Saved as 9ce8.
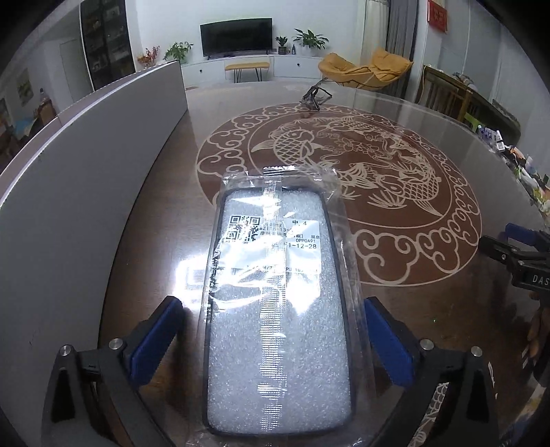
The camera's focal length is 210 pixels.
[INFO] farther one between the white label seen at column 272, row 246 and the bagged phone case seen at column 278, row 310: The white label
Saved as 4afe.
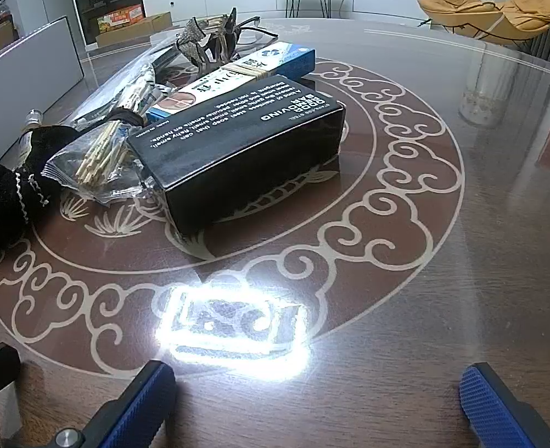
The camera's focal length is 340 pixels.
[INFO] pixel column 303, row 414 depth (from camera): 9.7 cm
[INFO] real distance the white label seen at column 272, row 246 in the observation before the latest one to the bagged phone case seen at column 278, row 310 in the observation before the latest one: 3.8 cm
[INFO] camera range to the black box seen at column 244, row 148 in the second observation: 14.3 cm
